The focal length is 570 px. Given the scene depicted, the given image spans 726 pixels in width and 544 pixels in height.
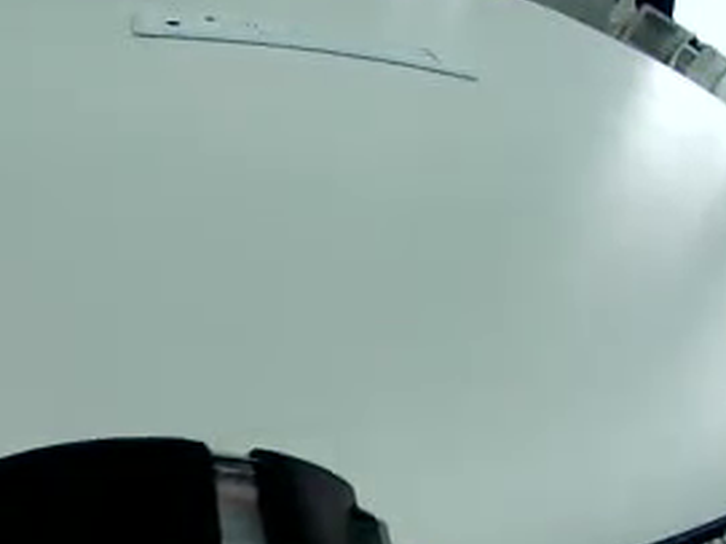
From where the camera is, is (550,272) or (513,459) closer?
(513,459)

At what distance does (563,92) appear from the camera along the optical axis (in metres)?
0.59

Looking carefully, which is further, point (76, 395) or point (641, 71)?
point (641, 71)

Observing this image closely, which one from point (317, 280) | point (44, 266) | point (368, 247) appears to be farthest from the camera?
point (368, 247)

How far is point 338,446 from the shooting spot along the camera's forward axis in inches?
6.76

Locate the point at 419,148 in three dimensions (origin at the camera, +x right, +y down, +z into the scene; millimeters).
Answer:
(37, -74, 342)

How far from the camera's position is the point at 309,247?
0.24 metres

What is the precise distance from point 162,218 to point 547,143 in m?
0.33

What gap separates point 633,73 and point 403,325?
956mm

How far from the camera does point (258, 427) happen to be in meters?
0.17

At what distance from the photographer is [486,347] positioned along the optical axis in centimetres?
23.0

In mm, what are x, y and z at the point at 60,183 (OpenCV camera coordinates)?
(-127, -40, 215)

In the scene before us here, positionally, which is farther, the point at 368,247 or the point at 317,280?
the point at 368,247

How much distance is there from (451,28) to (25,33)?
469mm

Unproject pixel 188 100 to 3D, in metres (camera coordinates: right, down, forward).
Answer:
(-0.094, -0.099, 0.301)

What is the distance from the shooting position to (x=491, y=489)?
0.18m

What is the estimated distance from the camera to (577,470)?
0.20 metres

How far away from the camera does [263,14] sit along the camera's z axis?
454 millimetres

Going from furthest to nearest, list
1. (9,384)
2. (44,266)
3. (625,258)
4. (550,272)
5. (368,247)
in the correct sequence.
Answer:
1. (625,258)
2. (550,272)
3. (368,247)
4. (44,266)
5. (9,384)

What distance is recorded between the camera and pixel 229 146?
0.28m

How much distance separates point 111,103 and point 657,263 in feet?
1.19

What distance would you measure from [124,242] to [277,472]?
0.16 meters

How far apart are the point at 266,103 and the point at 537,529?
0.868ft
